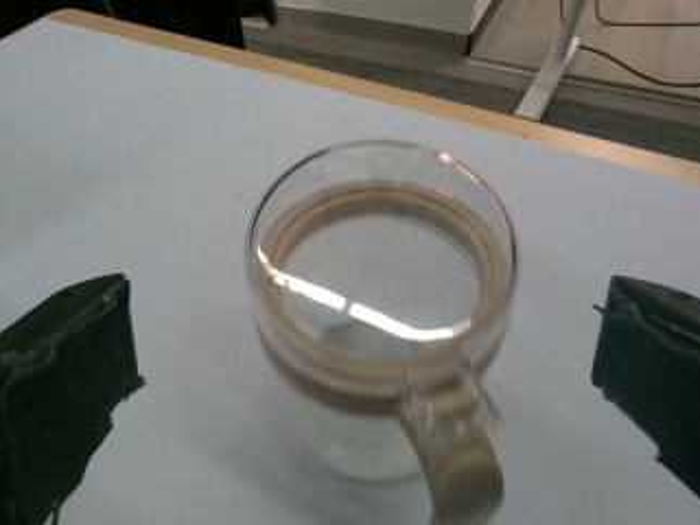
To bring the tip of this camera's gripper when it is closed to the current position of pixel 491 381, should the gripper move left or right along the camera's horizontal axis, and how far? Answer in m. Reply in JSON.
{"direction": "right", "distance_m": 0.063}

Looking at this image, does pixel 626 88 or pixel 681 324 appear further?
pixel 626 88

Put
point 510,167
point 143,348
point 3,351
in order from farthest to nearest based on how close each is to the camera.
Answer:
point 510,167 → point 143,348 → point 3,351

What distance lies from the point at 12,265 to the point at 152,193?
93 mm

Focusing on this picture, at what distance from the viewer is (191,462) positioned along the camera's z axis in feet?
0.662

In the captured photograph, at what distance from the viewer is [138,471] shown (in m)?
0.200

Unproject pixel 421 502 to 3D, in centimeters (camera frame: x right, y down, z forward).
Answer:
(2.8, 9.6, 19.2)

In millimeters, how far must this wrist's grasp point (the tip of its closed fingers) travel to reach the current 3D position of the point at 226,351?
143

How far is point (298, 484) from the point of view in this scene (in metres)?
0.196

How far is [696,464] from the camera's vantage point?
69mm

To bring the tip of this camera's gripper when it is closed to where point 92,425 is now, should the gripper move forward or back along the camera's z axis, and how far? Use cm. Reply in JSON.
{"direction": "back", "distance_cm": 4.1}

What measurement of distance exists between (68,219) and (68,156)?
67 millimetres

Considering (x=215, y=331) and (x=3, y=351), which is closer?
(x=3, y=351)

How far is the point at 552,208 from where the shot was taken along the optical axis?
0.287 meters

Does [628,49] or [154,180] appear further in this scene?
[628,49]

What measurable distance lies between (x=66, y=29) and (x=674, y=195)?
1.752 ft

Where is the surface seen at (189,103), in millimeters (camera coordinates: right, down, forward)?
(-127, -125, 368)

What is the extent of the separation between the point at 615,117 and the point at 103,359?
1.618 meters

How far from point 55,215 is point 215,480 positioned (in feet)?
0.676

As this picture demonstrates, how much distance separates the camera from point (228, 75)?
391 millimetres

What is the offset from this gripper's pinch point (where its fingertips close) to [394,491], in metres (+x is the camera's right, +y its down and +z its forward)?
(0.016, 0.087, 0.082)

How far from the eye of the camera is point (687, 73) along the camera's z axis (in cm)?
153.8

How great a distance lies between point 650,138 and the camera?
135.1 centimetres

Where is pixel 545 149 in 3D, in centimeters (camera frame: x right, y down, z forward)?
(12.8, -7.4, 32.0)

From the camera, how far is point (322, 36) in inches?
69.54

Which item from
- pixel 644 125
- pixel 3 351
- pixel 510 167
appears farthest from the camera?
pixel 644 125
